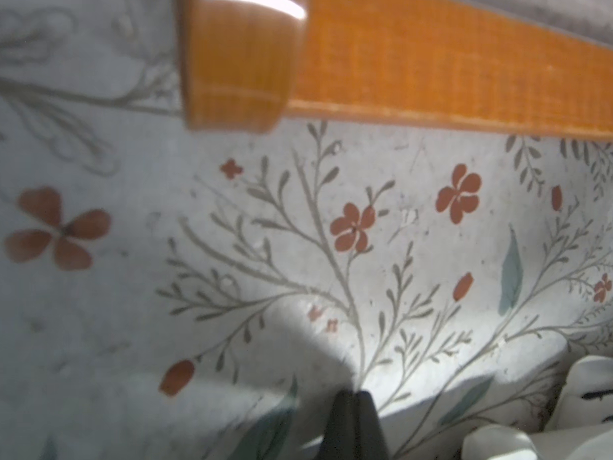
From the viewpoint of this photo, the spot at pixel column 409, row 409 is 10.9 cm away.
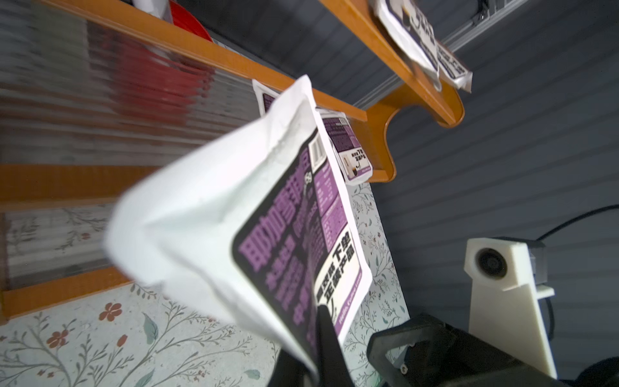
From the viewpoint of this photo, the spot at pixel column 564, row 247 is 50.2 cm away.
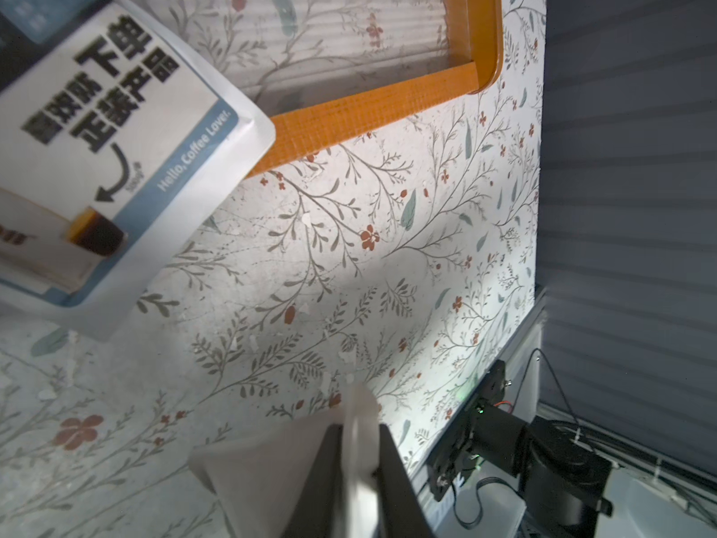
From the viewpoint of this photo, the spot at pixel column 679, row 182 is 41.1 cm away.
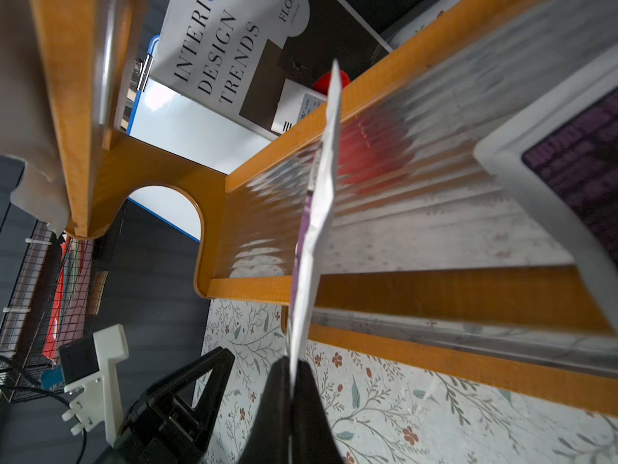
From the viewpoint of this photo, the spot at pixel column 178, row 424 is 21.1 cm away.
